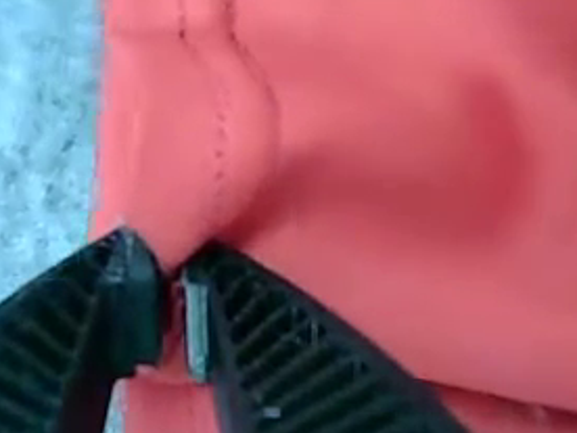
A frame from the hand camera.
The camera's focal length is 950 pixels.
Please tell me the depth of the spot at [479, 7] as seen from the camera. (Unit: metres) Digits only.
0.130

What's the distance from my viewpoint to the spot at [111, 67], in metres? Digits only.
0.128

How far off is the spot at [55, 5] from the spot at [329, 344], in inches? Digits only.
2.5

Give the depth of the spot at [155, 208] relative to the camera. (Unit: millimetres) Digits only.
125

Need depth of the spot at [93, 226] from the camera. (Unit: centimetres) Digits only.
13.4

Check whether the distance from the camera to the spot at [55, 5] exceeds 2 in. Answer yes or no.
yes

